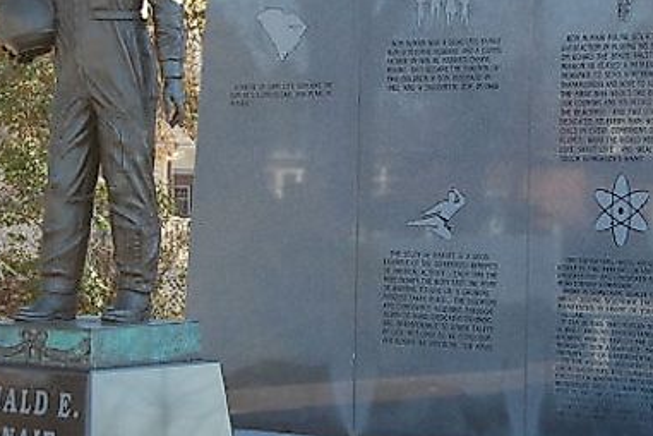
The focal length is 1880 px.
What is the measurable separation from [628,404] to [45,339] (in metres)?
3.55

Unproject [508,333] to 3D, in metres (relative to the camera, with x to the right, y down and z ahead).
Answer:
(1.03, 0.65, 10.61)

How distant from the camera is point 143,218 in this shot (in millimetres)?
8377

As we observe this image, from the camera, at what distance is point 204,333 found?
12053 mm

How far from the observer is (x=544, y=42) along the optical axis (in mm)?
10563

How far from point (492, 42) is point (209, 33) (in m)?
2.28

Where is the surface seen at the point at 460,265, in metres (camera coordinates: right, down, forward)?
(0.77, 0.27, 10.86)

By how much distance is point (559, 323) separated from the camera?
34.1 ft

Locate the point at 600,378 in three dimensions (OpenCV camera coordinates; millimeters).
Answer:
(1491, 871, 10228)

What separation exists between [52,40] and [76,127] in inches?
16.1

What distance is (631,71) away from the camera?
10.2 m

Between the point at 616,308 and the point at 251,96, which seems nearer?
the point at 616,308

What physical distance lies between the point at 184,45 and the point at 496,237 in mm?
3119

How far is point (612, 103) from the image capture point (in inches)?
404

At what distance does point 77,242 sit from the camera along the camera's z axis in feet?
27.8

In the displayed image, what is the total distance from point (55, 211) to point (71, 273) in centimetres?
29

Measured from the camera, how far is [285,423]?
11.7m

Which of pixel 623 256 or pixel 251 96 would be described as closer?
pixel 623 256

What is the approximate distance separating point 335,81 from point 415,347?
1.75m

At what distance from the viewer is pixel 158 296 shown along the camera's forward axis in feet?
54.4
